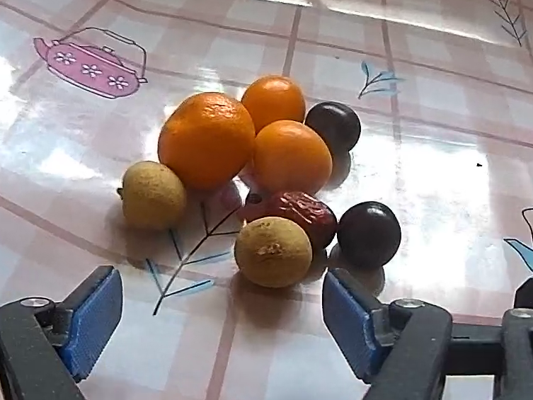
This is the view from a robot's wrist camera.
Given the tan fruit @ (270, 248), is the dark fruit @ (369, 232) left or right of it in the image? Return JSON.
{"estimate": "right"}
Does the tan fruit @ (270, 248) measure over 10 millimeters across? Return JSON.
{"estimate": true}
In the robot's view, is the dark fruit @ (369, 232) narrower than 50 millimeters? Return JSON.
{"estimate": true}
